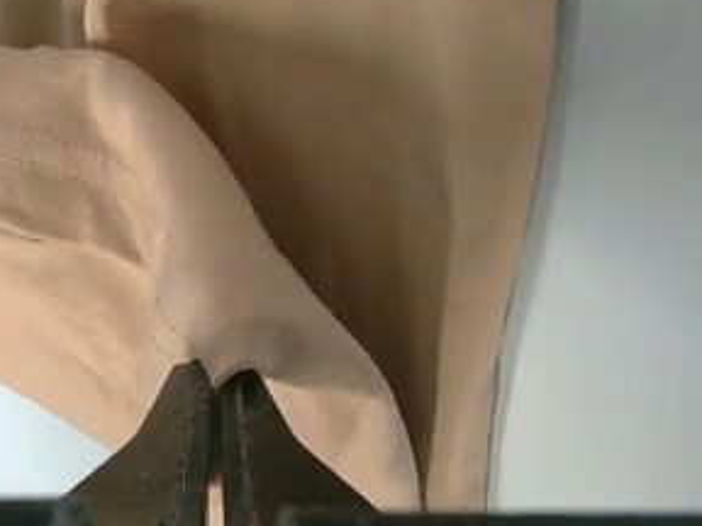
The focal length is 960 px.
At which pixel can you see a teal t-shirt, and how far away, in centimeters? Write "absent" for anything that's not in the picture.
absent
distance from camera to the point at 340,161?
~19.7 cm
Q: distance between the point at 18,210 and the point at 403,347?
~10.0 cm
